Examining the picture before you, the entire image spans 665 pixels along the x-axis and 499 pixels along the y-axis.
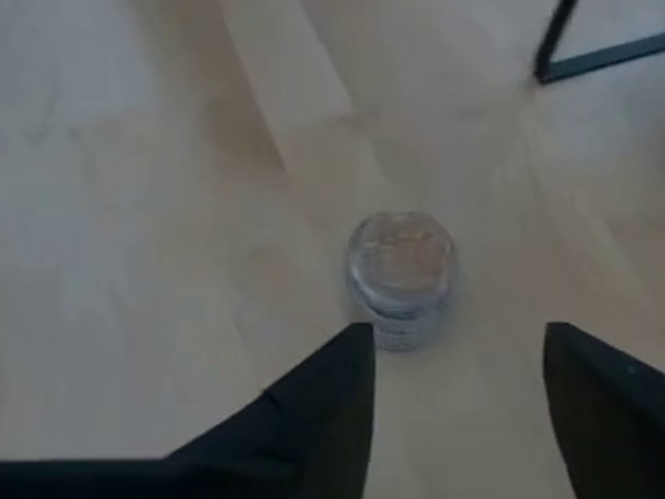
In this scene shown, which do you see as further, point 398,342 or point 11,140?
point 11,140

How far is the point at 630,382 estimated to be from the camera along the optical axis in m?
0.073

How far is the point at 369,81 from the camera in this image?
0.291m

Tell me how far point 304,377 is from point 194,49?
0.260 meters

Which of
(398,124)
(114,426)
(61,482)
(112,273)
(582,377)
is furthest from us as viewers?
(398,124)

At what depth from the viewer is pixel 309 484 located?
6.4cm

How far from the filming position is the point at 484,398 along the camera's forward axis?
8.73 inches

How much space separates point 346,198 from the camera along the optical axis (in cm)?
26.2

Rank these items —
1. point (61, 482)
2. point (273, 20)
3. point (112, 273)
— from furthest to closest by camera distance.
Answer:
1. point (273, 20)
2. point (112, 273)
3. point (61, 482)

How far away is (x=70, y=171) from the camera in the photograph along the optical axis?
27.2cm

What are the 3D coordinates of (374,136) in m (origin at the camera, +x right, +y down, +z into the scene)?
(0.021, -0.055, 0.276)

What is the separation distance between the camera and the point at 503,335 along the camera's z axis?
23.2 centimetres

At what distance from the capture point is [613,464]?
0.239 ft

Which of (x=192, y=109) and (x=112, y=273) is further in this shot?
(x=192, y=109)

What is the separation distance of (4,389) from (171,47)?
17.7 centimetres

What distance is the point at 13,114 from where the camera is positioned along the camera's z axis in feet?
0.940

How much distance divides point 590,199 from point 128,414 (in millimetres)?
221

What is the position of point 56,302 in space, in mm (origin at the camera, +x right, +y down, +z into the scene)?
(-111, 22, 246)

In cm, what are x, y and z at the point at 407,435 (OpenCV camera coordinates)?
(3.0, 7.2, 21.8)

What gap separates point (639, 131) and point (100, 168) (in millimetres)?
264

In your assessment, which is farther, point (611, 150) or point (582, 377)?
point (611, 150)

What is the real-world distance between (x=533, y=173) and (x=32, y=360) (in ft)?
0.753

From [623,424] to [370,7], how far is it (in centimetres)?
29.0
